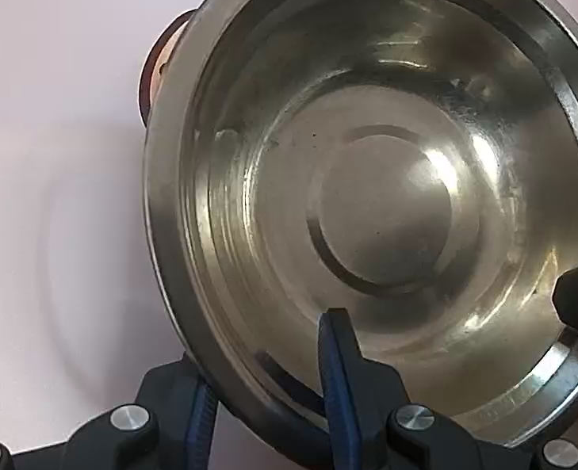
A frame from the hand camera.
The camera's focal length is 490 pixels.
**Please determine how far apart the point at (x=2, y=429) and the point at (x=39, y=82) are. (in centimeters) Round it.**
13cm

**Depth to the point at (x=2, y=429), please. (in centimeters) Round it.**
14cm

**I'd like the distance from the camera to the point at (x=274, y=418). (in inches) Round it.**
4in

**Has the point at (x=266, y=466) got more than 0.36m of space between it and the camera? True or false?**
False

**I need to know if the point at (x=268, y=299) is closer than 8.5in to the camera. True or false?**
True

